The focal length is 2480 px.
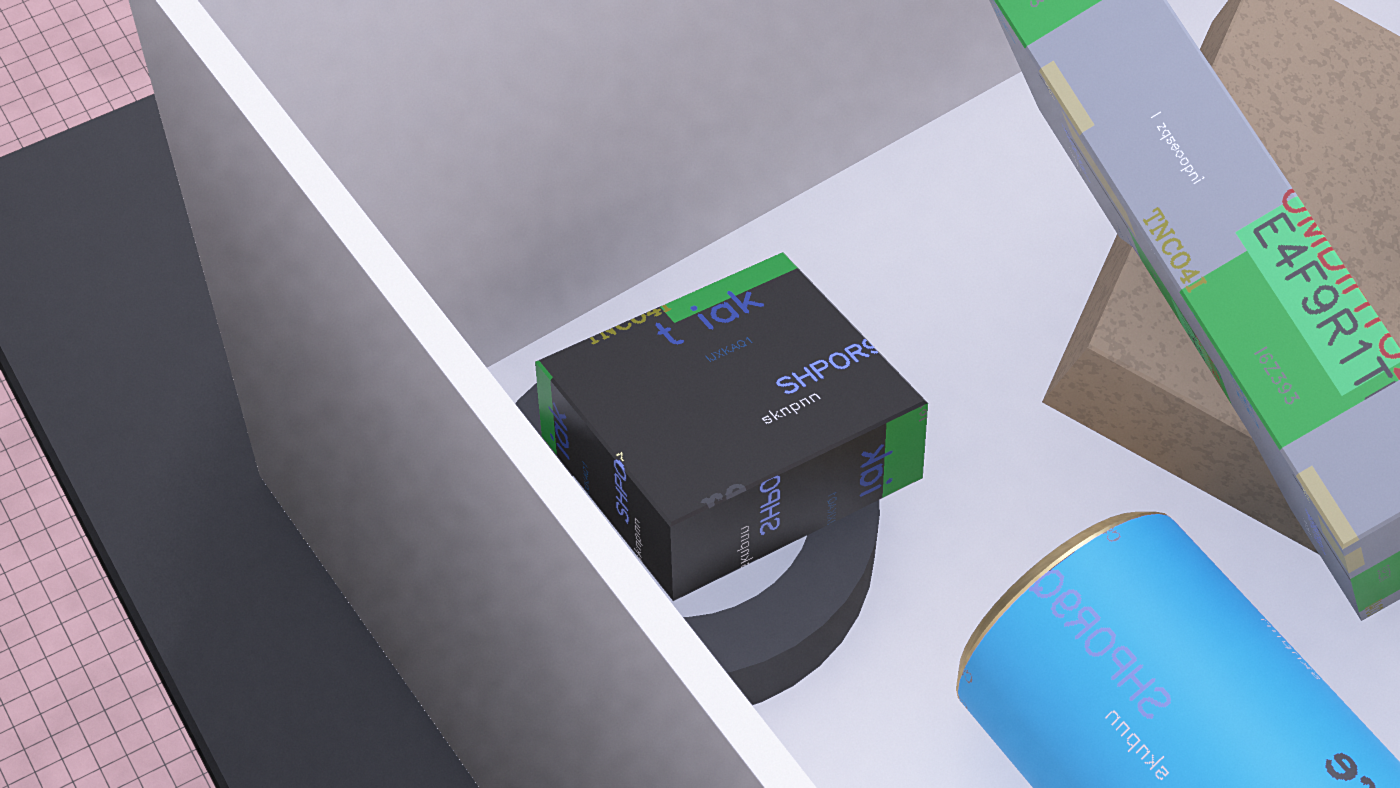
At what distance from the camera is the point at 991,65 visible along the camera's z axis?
79.7cm

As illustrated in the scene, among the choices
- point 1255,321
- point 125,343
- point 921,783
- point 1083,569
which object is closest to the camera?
point 1255,321

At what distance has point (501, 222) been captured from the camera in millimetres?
696

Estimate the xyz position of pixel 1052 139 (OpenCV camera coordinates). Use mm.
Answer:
(113, -82, 795)

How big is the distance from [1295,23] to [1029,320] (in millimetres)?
118

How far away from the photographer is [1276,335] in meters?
0.579

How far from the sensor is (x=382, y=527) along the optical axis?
0.609 metres

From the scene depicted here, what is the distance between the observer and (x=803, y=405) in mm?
660

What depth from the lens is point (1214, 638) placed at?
0.612 metres

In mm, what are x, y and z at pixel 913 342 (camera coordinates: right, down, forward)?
(65, -16, 751)

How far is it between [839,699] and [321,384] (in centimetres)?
18.2

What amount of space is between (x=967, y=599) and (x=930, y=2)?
18.3 cm

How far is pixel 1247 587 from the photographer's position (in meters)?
0.703

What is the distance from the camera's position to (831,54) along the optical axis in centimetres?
73.6

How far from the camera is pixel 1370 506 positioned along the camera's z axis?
56.2 cm

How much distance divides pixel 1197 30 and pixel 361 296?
0.404 m

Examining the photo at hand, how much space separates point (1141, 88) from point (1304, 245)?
0.057 meters

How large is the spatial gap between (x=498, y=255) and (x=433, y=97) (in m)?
0.079

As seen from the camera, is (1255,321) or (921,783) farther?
(921,783)

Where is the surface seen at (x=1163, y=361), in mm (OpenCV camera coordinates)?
(121, -8, 647)

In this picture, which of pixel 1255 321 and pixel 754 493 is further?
pixel 754 493

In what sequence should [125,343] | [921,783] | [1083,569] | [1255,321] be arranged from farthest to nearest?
1. [125,343]
2. [921,783]
3. [1083,569]
4. [1255,321]
